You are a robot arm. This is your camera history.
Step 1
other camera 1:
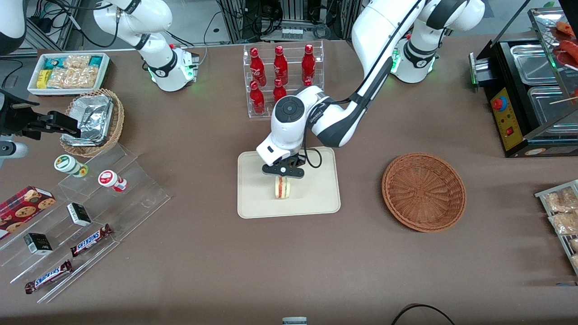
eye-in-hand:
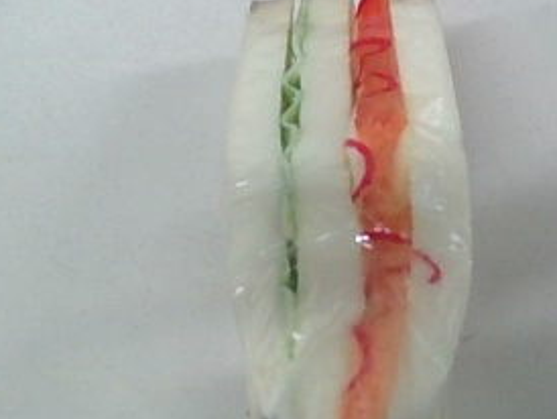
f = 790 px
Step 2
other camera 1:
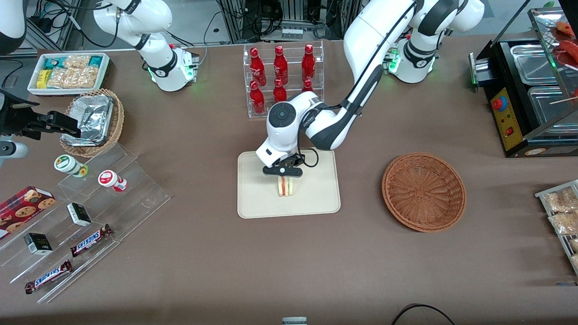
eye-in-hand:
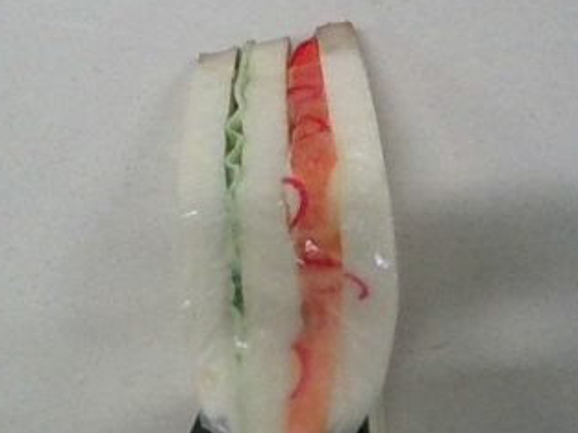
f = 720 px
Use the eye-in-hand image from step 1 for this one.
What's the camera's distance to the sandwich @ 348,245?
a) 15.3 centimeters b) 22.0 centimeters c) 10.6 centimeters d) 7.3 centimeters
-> a
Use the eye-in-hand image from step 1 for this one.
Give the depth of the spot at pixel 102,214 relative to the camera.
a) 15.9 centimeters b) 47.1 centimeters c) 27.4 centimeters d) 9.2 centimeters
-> c
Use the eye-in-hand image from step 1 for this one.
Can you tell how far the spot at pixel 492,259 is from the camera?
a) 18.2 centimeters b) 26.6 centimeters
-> b
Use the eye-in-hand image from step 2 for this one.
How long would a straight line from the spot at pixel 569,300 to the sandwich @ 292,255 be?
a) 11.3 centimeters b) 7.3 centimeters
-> a
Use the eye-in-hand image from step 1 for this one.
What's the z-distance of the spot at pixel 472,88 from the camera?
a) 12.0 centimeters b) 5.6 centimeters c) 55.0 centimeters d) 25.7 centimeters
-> d
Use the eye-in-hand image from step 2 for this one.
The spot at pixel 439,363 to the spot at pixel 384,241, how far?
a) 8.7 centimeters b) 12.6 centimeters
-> a
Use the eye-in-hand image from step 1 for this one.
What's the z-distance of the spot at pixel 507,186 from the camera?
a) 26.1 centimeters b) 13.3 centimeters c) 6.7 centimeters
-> a
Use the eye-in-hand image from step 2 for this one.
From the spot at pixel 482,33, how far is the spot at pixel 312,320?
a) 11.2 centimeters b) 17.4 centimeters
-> a
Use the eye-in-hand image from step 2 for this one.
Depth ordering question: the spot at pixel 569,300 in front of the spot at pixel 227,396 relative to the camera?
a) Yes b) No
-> b
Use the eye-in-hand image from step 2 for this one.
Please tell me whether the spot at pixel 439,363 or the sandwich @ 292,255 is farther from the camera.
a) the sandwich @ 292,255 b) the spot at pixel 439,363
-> b
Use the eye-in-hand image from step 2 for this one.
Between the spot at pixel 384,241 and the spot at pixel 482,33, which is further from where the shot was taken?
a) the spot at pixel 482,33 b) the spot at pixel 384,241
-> a
